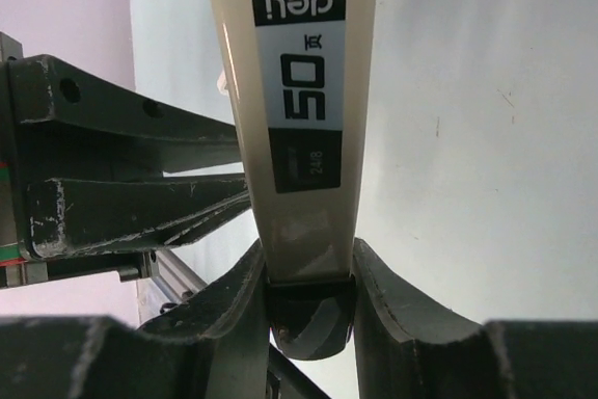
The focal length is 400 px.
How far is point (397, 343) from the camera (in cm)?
5.3
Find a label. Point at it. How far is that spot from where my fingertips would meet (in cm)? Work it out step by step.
Where the fingertips would meet: at (309, 240), depth ≈ 14.9 cm
Label: at (298, 16), depth ≈ 6.8 cm
Ahead = object depth - fingertip depth = 6.8 - 14.9 = -8.1 cm
Right of the fingertips ≈ -0.1 cm
Down from the fingertips ≈ -4.7 cm
Straight-line distance = √(ahead² + right² + down²) = √((-8.1)² + (-0.1)² + (-4.7)²) = 9.4 cm
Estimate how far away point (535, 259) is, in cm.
19.1
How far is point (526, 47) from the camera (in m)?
0.18
